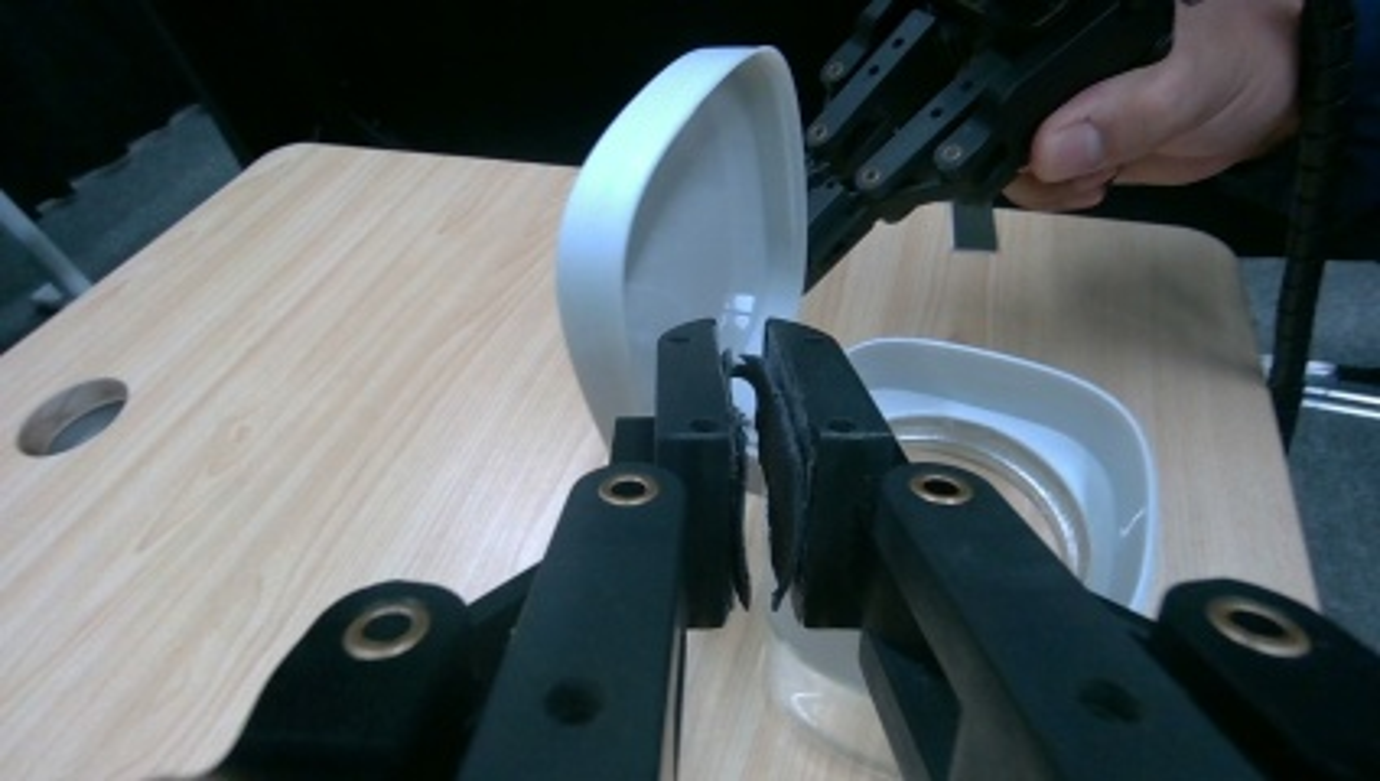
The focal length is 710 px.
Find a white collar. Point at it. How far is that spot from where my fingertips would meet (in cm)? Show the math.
Where the fingertips would meet: pixel (753, 403), depth ≈ 11.2 cm
White collar: pixel (1043, 405), depth ≈ 28.6 cm
Ahead = object depth − fingertip depth = 28.6 − 11.2 = 17.4 cm
Right of the fingertips ≈ 13.3 cm
Down from the fingertips ≈ 0.4 cm
Straight-line distance = √(ahead² + right² + down²) = √(17.4² + 13.3² + 0.4²) = 21.9 cm
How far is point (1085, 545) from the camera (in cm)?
24.7
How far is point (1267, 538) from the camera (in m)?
0.243
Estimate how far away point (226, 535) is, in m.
0.287
